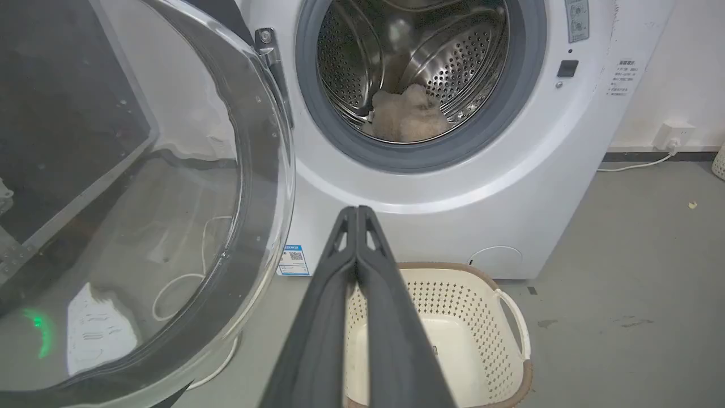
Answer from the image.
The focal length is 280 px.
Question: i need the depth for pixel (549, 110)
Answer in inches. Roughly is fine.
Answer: 16 inches.

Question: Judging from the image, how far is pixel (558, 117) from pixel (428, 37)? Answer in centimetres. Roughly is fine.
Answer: 41 centimetres.

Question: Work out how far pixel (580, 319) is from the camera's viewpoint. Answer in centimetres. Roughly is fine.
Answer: 58 centimetres.

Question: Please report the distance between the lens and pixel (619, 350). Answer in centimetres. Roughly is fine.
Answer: 52 centimetres.

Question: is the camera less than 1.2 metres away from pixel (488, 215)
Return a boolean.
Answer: True

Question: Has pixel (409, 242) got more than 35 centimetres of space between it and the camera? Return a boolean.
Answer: True

